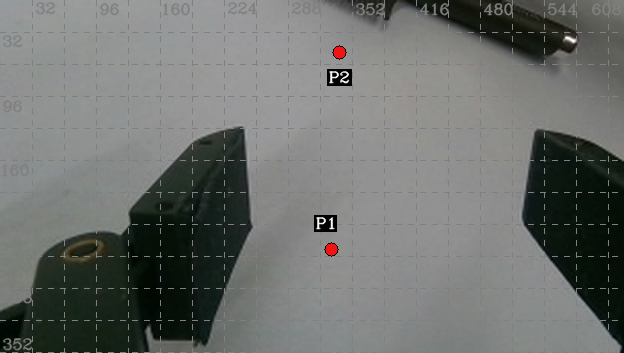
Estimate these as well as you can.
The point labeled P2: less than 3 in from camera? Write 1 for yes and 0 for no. 0
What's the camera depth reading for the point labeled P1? 6.2 in.
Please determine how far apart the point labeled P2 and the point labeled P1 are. 3.7 in.
